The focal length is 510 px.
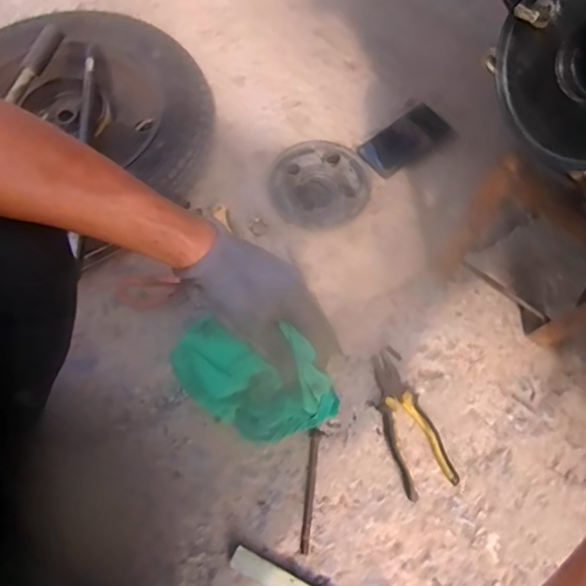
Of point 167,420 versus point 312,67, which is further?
point 312,67

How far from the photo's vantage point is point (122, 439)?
0.709 metres

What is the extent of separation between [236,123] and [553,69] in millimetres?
620

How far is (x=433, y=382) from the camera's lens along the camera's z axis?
73.3 cm

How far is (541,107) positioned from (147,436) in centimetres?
61.2

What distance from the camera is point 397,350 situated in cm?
74.6

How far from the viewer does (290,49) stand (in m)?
0.960

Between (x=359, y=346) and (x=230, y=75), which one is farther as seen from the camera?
(x=230, y=75)

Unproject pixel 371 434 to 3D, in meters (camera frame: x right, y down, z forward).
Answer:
(0.109, 0.195, 0.702)

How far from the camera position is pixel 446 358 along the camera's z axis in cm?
74.4

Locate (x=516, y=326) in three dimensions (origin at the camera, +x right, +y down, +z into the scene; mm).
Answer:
(339, 50, 766)

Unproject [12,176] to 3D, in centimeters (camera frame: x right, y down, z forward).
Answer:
(-17.9, -7.4, 32.9)

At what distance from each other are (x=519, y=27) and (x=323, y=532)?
59.2 cm

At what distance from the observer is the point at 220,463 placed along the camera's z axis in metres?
0.687

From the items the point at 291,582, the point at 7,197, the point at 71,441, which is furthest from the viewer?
the point at 71,441

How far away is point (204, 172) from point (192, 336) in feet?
1.455

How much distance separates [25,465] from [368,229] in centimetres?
60.5

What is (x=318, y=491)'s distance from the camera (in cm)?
67.1

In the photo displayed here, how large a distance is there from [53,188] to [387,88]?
75.2 centimetres

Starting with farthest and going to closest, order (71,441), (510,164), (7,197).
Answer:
(71,441), (510,164), (7,197)

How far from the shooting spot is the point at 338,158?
829mm

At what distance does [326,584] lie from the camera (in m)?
0.633

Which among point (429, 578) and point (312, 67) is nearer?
point (429, 578)
